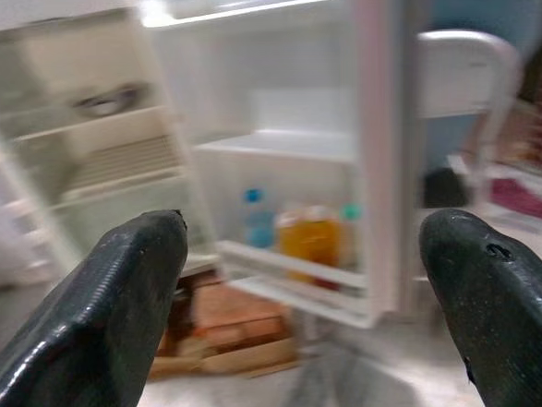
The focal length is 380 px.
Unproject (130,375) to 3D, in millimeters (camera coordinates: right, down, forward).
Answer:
(-26, 32, 70)

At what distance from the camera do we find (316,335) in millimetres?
993

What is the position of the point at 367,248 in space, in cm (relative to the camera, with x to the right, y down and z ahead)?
(15.0, 7.1, 57.9)

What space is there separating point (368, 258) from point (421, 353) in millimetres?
479

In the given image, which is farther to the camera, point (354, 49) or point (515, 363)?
point (354, 49)

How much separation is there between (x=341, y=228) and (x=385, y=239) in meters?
0.085

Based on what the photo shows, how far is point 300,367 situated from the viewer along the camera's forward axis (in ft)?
3.102

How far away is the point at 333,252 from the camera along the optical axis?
678 mm

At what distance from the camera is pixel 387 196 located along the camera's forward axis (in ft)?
1.832

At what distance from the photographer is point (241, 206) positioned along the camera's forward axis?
0.772 m

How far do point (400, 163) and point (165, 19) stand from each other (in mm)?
401

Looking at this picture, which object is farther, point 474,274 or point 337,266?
point 337,266

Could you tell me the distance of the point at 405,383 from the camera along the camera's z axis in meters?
0.855

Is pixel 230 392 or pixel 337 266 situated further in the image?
pixel 230 392

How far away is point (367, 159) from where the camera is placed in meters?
0.497

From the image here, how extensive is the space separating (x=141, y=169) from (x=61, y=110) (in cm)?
21.6

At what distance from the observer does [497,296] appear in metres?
0.069
